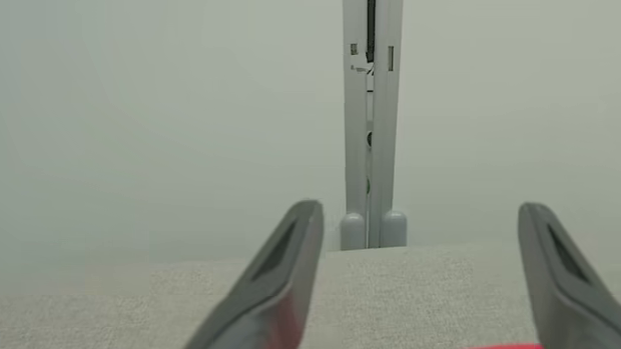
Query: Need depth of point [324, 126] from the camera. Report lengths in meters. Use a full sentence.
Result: The camera is separated from point [324, 126] by 0.727 meters.
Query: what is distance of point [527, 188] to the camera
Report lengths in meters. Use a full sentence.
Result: In this image, the depth of point [527, 188] is roughly 0.780 meters.
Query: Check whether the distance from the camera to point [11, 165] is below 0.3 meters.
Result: No
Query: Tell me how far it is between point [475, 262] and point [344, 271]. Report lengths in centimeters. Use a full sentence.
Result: Point [344, 271] lies at a distance from point [475, 262] of about 12.0 centimeters.
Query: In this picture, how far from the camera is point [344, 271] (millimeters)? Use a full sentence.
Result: Point [344, 271] appears at a camera distance of 425 millimeters.
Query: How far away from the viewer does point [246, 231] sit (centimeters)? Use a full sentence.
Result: The range from the camera to point [246, 231] is 78.5 centimeters.
